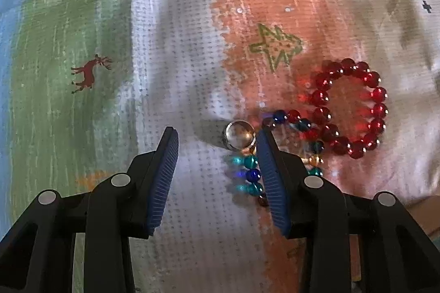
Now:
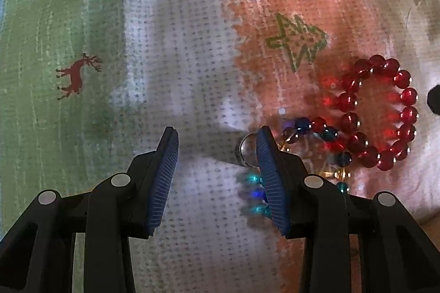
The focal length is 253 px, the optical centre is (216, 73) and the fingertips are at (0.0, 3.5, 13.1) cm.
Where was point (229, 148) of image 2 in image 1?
[217, 133]
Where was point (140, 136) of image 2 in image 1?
[142, 122]
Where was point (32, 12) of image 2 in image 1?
[49, 17]
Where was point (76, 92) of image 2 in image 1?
[88, 86]
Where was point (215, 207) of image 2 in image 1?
[204, 184]
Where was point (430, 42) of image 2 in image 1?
[403, 47]
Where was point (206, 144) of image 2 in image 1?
[198, 129]
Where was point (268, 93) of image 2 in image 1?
[250, 89]
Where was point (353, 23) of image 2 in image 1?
[327, 32]
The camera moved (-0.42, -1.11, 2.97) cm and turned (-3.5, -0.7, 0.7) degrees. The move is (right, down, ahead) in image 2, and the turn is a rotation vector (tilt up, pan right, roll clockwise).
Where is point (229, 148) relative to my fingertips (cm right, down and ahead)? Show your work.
Match in image 1: (217, 133)
Lens distortion: small
Without the rotation = (217, 133) rotated by (3.5, 0.7, -0.7) degrees = (221, 117)
Disparity in y = 117 − 148 = -31 px
Pixels from centre = 117 − 73 = 44 px
Depth = (focal length × move down − pixels from centre × move ahead) / disparity = (253 × (-1.11) − 44 × 2.97) / (-31) = (-280.83 − 130.68) / (-31) = -411.51 / (-31) = 13.3 cm
Right of the camera ≈ 0.7 cm
Down from the camera ≈ 4.1 cm
Offset = (right, down, depth) − fingertips = (0.7, 4.1, 13.3) − (0.0, 3.5, 13.1) = (0.7, 0.6, 0.2) cm
Is that point where the fingertips would close? yes
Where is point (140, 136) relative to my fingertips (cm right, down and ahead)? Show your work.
Match in image 1: (142, 122)
Lens distortion: small
Without the rotation = (142, 122) rotated by (3.5, 0.7, -0.7) degrees = (147, 107)
Disparity in y = 107 − 136 = -29 px
Pixels from centre = 107 − 73 = 34 px
Depth = (focal length × move down − pixels from centre × move ahead) / disparity = (253 × (-1.11) − 34 × 2.97) / (-29) = (-280.83 − 100.98) / (-29) = -381.81 / (-29) = 13.2 cm
Right of the camera ≈ -4.2 cm
Down from the camera ≈ 3.5 cm
Offset = (right, down, depth) − fingertips = (-4.2, 3.5, 13.2) − (0.0, 3.5, 13.1) = (-4.2, 0.0, 0.1) cm
Is that point where the fingertips would close? maybe
